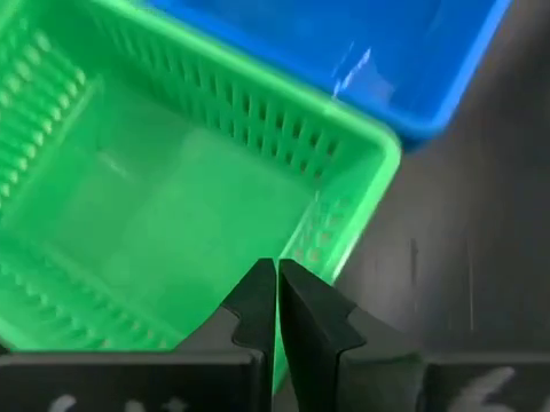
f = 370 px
Question: Camera distance of the surface at <84, 103>?
a: 22.3 cm
b: 52.2 cm
c: 34.2 cm
Answer: a: 22.3 cm

Question: Tell me which of the surface at <54, 56> and the surface at <499, 271> sits nearer to the lens.
a: the surface at <54, 56>
b: the surface at <499, 271>
Answer: a: the surface at <54, 56>

Question: How far does the camera sit from the green baskets at <125, 218>?
a: 15.6 cm
b: 22.3 cm
Answer: b: 22.3 cm

Question: Which object, the surface at <254, 334> or the surface at <542, 68>, has more distance to the camera?
a: the surface at <254, 334>
b: the surface at <542, 68>
Answer: b: the surface at <542, 68>

Question: Find the distance between the blue baskets at <378, 57> and the camera.
a: 85.8 cm
b: 24.5 cm
c: 45.9 cm
Answer: b: 24.5 cm

